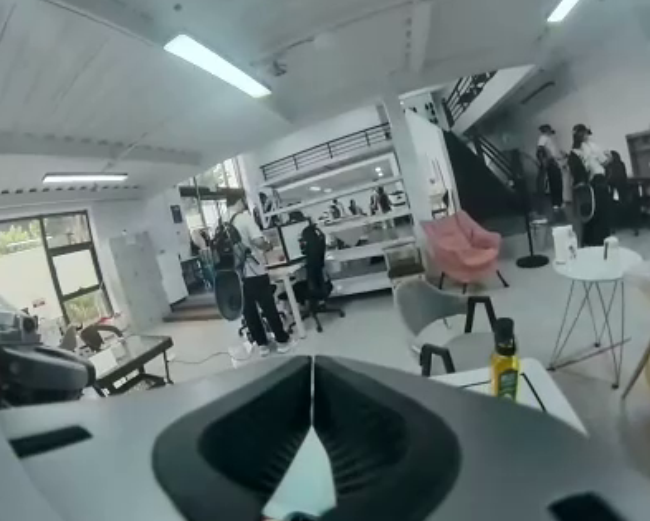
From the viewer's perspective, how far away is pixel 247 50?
177.0 centimetres

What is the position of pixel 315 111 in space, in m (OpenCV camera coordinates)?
(-0.131, -2.176, 3.278)

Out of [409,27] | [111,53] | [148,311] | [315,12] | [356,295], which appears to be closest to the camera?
[111,53]

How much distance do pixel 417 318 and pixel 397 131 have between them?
2671 mm

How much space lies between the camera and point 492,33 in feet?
6.533

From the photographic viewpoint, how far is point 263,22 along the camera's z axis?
4.830 ft

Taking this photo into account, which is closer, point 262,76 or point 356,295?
point 262,76

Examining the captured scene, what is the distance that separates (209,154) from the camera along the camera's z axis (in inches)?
152.70

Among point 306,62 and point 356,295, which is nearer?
point 306,62

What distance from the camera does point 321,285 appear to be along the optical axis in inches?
108.39

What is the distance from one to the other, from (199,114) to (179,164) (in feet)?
4.271

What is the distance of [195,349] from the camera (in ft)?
9.525

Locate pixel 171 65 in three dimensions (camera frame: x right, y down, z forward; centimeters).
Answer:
(-135.7, -170.3, 159.0)

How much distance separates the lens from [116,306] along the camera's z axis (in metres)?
3.876

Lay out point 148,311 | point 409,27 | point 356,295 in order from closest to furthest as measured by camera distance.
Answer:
point 409,27 < point 356,295 < point 148,311

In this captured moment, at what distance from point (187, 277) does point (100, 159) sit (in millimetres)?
3403

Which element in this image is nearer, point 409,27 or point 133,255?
point 409,27

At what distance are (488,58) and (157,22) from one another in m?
3.854

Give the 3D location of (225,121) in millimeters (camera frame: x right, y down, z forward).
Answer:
(-1395, -1943, 3039)

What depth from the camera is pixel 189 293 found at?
17.317 ft

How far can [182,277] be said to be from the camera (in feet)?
16.773

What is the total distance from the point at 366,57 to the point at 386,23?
0.579m

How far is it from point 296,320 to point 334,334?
0.431m
